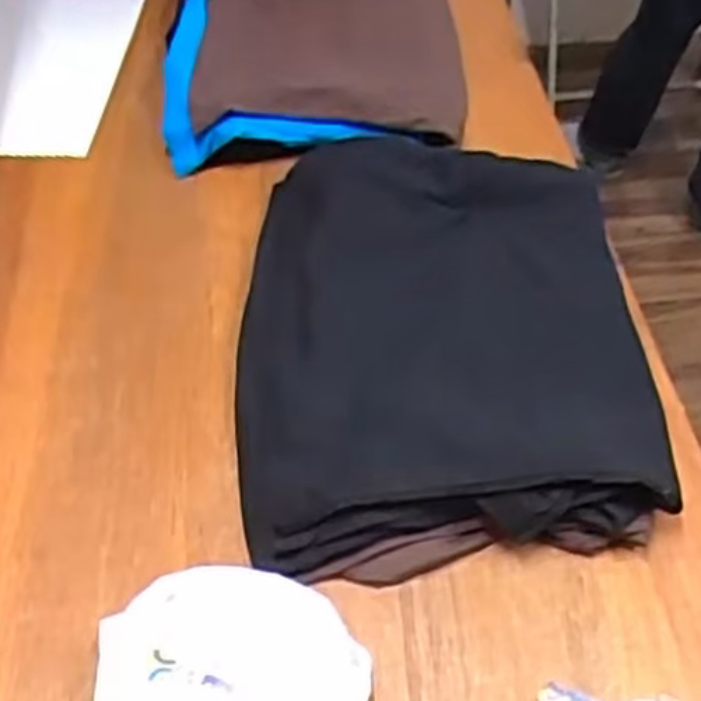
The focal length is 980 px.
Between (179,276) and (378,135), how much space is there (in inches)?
11.41

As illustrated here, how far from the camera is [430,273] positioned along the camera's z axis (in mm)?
1055

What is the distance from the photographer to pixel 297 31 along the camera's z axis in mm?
1545

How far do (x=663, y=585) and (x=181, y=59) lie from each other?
0.99m

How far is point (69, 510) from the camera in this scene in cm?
89.4

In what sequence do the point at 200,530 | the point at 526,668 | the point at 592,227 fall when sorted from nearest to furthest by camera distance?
1. the point at 526,668
2. the point at 200,530
3. the point at 592,227

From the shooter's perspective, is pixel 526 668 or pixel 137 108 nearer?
pixel 526 668

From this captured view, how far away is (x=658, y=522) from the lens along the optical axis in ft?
2.70

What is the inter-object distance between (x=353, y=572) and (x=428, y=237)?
1.423 feet

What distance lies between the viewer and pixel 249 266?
1.08 meters

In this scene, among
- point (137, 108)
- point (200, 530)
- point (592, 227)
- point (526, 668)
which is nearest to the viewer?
point (526, 668)

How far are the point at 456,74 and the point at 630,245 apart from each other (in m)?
0.77

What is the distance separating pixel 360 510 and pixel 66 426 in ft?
1.08

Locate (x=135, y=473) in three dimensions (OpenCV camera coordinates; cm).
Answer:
(-20.0, 11.7, 93.0)

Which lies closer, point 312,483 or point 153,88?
point 312,483

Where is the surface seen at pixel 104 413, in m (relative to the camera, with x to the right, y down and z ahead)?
(-0.235, 0.064, 0.970)

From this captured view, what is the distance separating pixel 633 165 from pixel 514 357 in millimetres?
1743

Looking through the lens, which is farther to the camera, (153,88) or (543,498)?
(153,88)

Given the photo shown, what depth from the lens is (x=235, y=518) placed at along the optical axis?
2.796 feet

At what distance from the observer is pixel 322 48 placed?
160.5cm

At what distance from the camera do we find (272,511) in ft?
2.59

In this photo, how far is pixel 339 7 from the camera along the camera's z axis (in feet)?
5.05

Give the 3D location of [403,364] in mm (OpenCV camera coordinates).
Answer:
(53, 16, 960)
